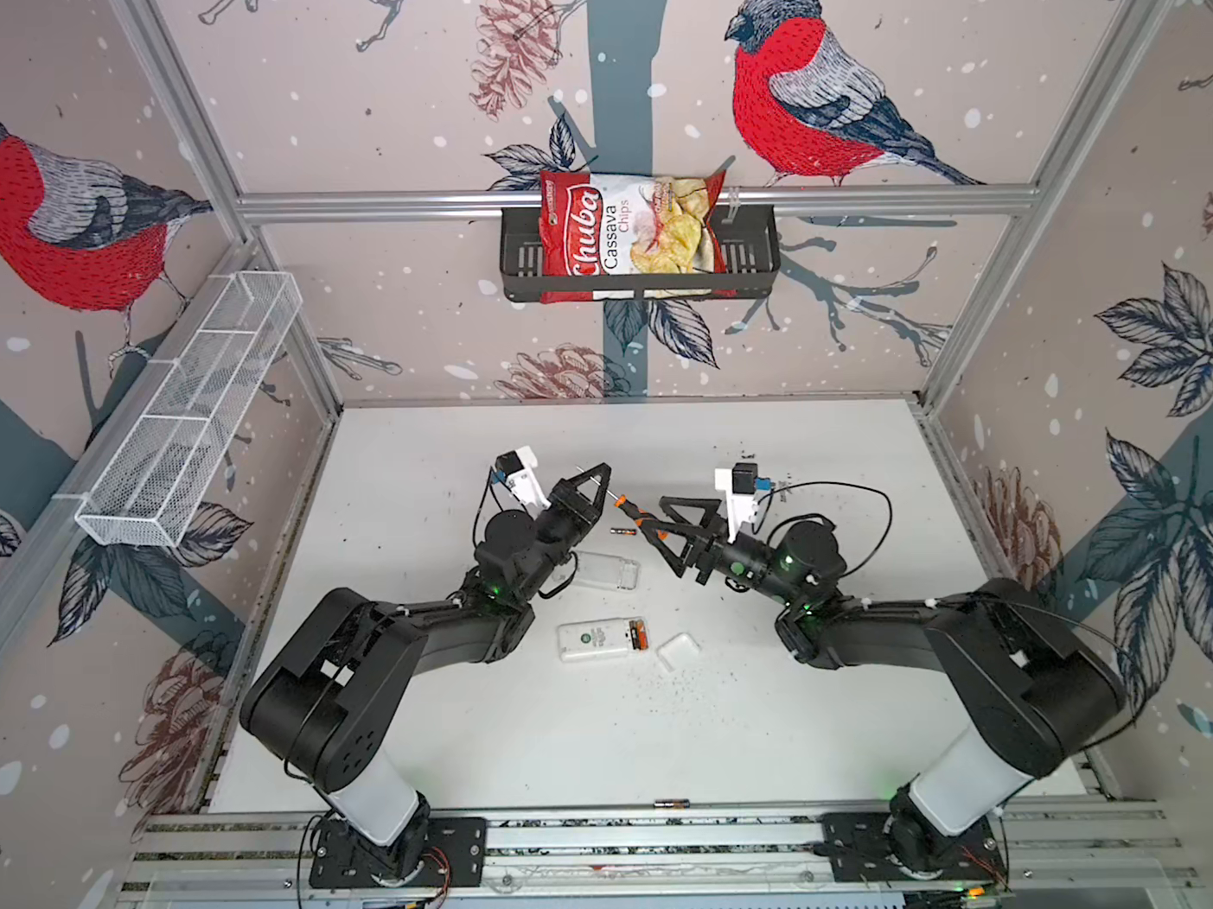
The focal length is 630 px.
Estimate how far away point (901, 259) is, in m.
1.053
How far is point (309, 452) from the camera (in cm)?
122.4
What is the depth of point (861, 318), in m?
1.147
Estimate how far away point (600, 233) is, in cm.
88.8
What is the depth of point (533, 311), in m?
1.137
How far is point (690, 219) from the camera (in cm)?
86.7
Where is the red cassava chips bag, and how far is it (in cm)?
(590, 225), 88.3 cm
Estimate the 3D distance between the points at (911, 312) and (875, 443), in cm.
24.4
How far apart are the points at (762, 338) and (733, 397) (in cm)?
13.8
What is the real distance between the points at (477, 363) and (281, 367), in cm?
35.0
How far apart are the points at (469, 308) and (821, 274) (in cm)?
62.0
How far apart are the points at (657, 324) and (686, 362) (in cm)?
10.9
